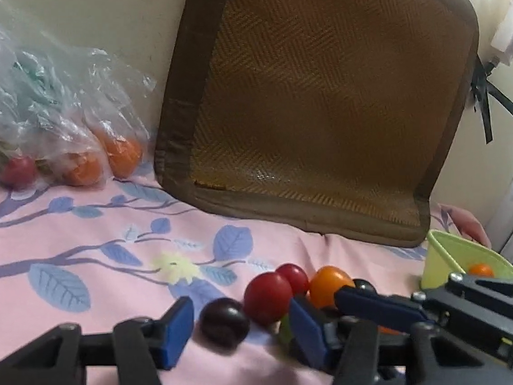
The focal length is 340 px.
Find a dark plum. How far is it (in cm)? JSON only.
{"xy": [223, 324], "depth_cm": 16.6}
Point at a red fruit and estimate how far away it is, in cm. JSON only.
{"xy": [267, 297], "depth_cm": 18.9}
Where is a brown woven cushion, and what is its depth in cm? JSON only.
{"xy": [321, 73], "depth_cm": 33.1}
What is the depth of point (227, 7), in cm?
27.6
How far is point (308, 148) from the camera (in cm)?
37.5
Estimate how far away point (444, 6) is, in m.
0.30
